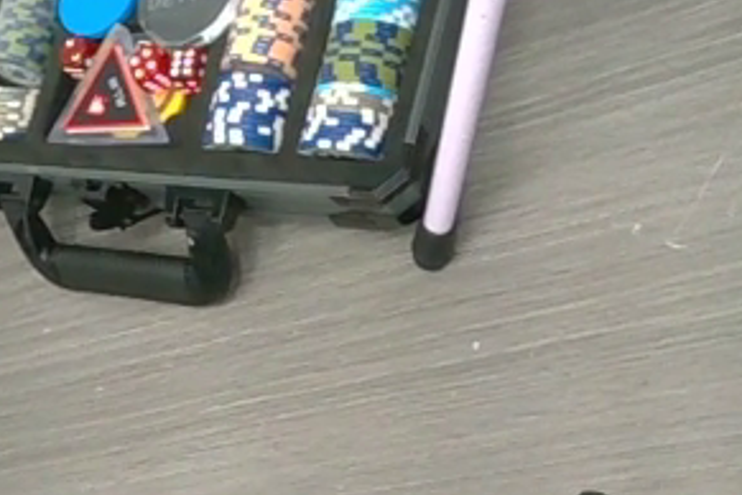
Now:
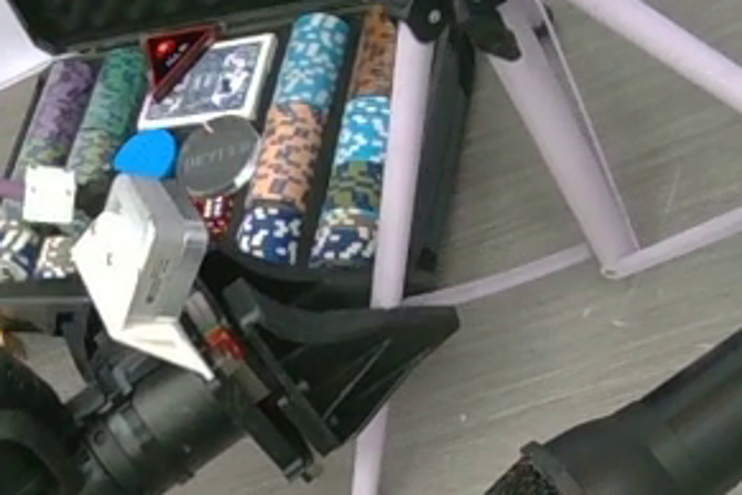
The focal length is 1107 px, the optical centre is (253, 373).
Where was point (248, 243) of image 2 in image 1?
[224, 119]
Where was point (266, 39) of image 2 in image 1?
out of view
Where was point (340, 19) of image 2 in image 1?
out of view
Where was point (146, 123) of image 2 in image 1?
out of view
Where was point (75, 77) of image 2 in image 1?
out of view
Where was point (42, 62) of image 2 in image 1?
out of view
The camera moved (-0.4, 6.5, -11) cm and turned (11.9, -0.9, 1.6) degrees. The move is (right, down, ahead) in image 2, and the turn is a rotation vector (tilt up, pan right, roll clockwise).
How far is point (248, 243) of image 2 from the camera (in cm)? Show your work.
Same point in image 1: (224, 119)
Lens distortion: small
With the camera's turn undone = (224, 119) rotated by (-11.9, 0.9, -1.6) degrees = (238, 354)
Shift in y = 354 − 243 = 111 px
Pixels from centre = 354 − 373 = -19 px
Depth = (focal length × move down − pixels from centre × move ahead) ÷ shift = (1107 × 6.5 − (-19) × (-11)) ÷ 111 = (7195.5 − 209) ÷ 111 = 6986.5 ÷ 111 = 62.9 cm
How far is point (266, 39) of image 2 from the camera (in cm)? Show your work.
Same point in image 1: out of view, so can't triangulate
Depth ≈ 71.3 cm
